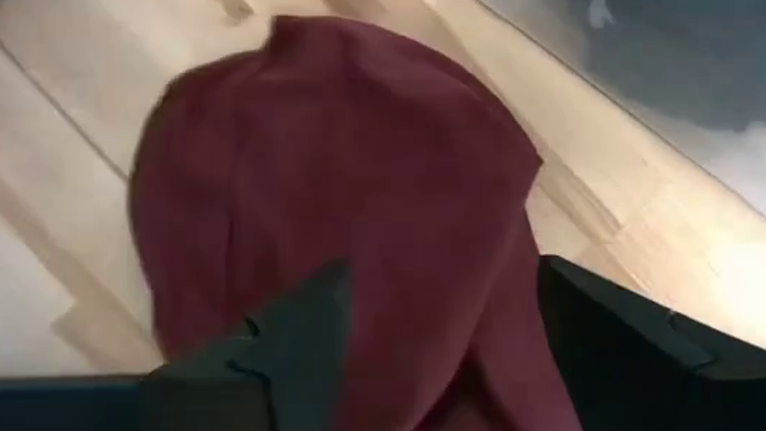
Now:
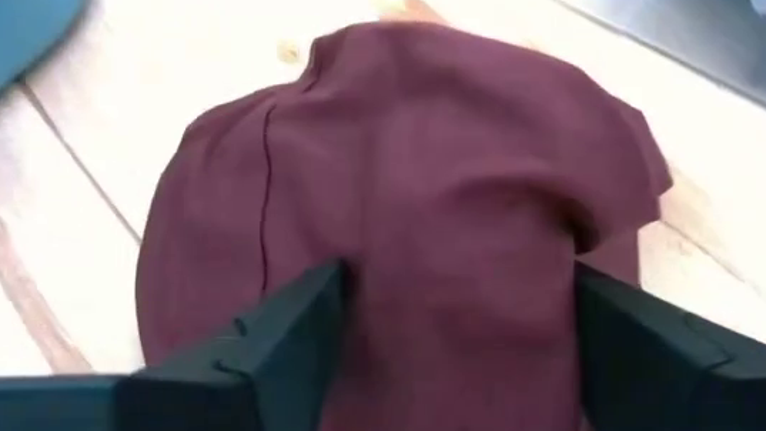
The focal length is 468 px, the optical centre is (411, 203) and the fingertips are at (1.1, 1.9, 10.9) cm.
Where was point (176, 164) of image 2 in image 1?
[161, 117]
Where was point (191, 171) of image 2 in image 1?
[176, 126]
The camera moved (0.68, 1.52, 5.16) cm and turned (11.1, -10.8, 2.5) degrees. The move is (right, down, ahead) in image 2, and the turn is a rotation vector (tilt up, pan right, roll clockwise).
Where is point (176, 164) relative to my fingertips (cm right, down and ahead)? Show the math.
Match in image 1: (161, 117)
Lens distortion: small
Corrected for the turn = (161, 117) rotated by (-11.1, 10.8, -2.5) degrees = (267, 220)
Shift in x = 267 − 176 = 91 px
Pixels from centre = 267 − 411 = -144 px
Depth = (focal length × move right − pixels from centre × move ahead) / shift = (468 × 0.68 − (-144) × 5.16) / 91 = (318.24 − (-743.04)) / 91 = 1061.28 / 91 = 11.7 cm
Right of the camera = (x − centre x) × depth / focal length = (176 − 411) × 11.7 / 468 = -5.9 cm
Down from the camera = (y − centre y) × depth / focal length = (164 − 203) × 11.7 / 468 = -1.0 cm
From the fingertips = (right, down, depth) − fingertips = (-5.9, -1.0, 11.7) − (1.1, 1.9, 10.9) = (-7.0, -2.9, 0.8) cm
Between the fingers? no
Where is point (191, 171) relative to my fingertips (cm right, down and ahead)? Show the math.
Match in image 1: (176, 126)
Lens distortion: small
Corrected for the turn = (176, 126) rotated by (-11.1, 10.8, -2.5) degrees = (279, 227)
Shift in x = 279 − 191 = 88 px
Pixels from centre = 279 − 411 = -132 px
Depth = (focal length × move right − pixels from centre × move ahead) / shift = (468 × 0.68 − (-132) × 5.16) / 88 = (318.24 − (-681.12)) / 88 = 999.36 / 88 = 11.4 cm
Right of the camera = (x − centre x) × depth / focal length = (191 − 411) × 11.4 / 468 = -5.4 cm
Down from the camera = (y − centre y) × depth / focal length = (171 − 203) × 11.4 / 468 = -0.8 cm
From the fingertips = (right, down, depth) − fingertips = (-5.4, -0.8, 11.4) − (1.1, 1.9, 10.9) = (-6.5, -2.7, 0.5) cm
Between the fingers? no
